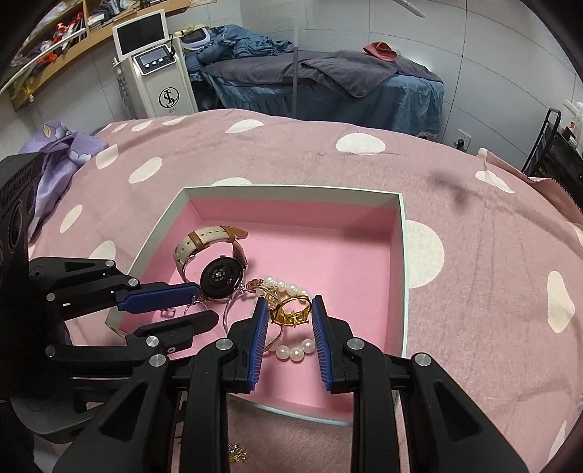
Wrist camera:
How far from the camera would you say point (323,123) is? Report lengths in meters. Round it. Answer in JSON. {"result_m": 0.33}
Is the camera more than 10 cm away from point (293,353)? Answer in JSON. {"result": true}
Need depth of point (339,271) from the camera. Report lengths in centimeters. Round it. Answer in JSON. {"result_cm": 17}
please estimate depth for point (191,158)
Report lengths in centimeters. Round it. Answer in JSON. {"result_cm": 31}
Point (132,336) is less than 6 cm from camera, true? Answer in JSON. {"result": false}
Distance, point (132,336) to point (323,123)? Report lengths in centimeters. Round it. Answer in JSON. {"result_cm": 37}
